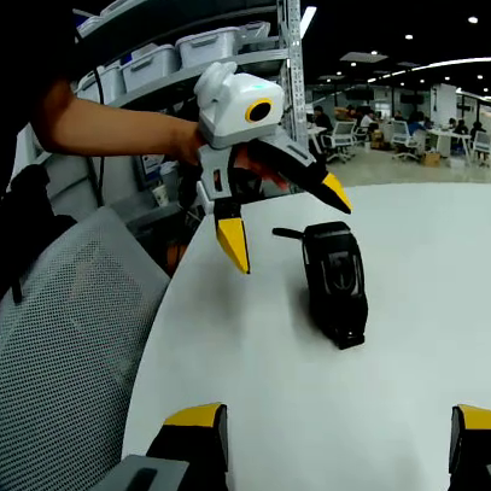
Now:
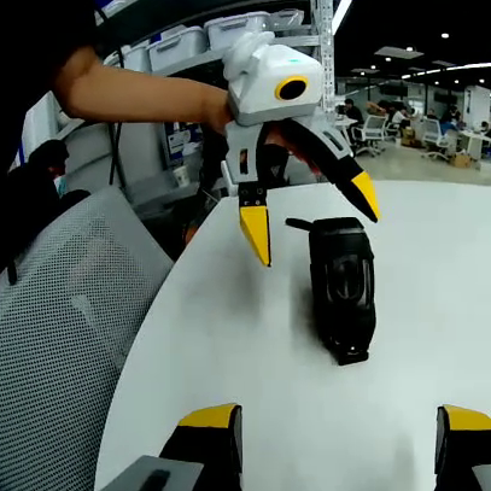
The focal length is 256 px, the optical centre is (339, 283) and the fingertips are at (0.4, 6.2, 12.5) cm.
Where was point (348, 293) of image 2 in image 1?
[343, 284]
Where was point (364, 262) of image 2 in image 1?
[355, 257]
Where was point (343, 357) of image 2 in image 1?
[342, 342]
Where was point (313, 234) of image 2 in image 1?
[306, 240]
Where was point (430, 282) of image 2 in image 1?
[412, 275]
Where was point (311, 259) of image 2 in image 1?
[306, 261]
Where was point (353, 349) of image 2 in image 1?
[351, 334]
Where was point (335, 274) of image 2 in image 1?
[332, 268]
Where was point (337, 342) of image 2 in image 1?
[336, 329]
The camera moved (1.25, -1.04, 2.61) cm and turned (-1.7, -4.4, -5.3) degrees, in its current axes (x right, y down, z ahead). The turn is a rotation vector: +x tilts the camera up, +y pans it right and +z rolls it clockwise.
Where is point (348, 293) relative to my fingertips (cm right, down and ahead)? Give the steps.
Match in image 1: (343, 284)
Lens distortion: small
Without the rotation = (343, 284) rotated by (1.7, 4.4, 5.3) degrees = (363, 278)
Parallax in x = 363 - 348 = 15 px
Pixels from centre = 363 - 339 = 24 px
Depth = (focal length * move right - pixels from centre * move ahead) / parallax = (256 * 1.25 - 24 * 2.61) / 15 = (320 - 62.64) / 15 = 257.36 / 15 = 17.2 cm
Right of the camera = (x - centre x) * depth / focal length = (348 - 339) * 17.2 / 256 = 0.6 cm
Down from the camera = (y - centre y) * depth / focal length = (293 - 283) * 17.2 / 256 = 0.7 cm
Offset = (right, down, depth) - fingertips = (0.6, 0.7, 17.2) - (0.4, 6.2, 12.5) = (0.2, -5.5, 4.7) cm
Is that point where the fingertips would close? no
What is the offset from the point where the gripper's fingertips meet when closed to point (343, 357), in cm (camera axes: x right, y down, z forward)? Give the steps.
Match in image 1: (342, 342)
Lens distortion: small
Without the rotation = (342, 342) rotated by (1.7, 4.4, 5.3) degrees = (357, 335)
Parallax in y = 335 - 357 = -22 px
Pixels from centre = 335 - 283 = 52 px
Depth = (focal length * move down - pixels from centre * move ahead) / parallax = (256 * (-1.04) - 52 * 2.61) / (-22) = (-266.24 - 135.72) / (-22) = -401.96 / (-22) = 18.3 cm
Right of the camera ~ 0.3 cm
Down from the camera ~ 5.5 cm
Offset = (right, down, depth) - fingertips = (0.3, 5.5, 18.3) - (0.4, 6.2, 12.5) = (-0.1, -0.7, 5.8) cm
Is that point where the fingertips would close? no
